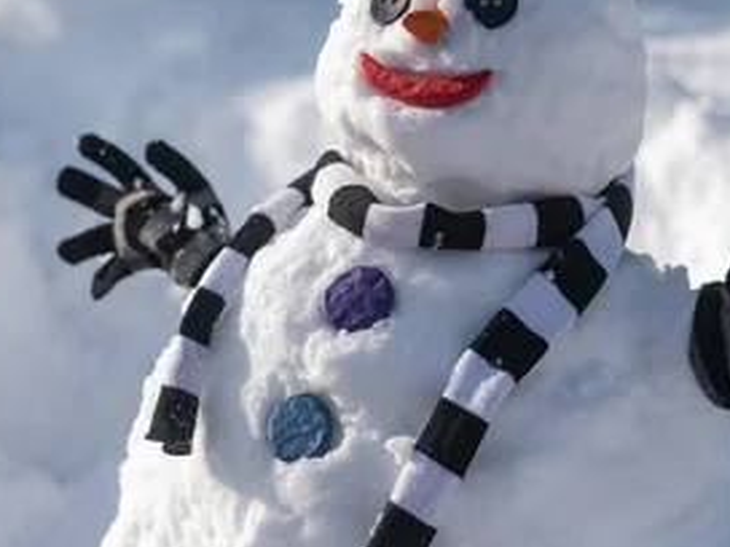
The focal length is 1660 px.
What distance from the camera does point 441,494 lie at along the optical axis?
6.72ft

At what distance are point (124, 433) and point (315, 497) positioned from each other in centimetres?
121

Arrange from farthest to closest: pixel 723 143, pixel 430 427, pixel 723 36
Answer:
pixel 723 36, pixel 723 143, pixel 430 427

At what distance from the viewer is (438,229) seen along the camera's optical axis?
7.03 feet

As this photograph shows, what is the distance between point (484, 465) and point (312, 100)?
179 centimetres

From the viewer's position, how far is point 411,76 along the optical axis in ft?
7.02

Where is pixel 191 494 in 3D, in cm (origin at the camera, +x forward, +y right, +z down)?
(231, -24, 31)

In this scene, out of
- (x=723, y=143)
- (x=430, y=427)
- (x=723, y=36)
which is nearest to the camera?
(x=430, y=427)

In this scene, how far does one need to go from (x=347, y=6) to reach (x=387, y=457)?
62cm

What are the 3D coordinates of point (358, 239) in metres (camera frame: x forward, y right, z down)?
(2.21, -0.01, -0.04)

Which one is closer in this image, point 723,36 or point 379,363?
point 379,363

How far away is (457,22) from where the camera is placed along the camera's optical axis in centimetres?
213

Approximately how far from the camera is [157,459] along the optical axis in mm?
2554

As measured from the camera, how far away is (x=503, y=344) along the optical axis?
208 centimetres

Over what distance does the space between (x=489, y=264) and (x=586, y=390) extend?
0.21 meters

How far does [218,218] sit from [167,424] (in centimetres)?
49

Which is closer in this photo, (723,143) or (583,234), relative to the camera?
(583,234)

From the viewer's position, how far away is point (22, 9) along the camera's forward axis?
452 centimetres

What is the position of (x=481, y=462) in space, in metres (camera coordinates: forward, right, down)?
(2.12, 0.15, 0.24)

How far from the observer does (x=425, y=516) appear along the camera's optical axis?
205 cm

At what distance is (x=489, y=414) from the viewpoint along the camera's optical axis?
206 cm

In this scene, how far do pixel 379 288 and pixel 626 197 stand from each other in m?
0.38

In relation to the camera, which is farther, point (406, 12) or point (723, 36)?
point (723, 36)
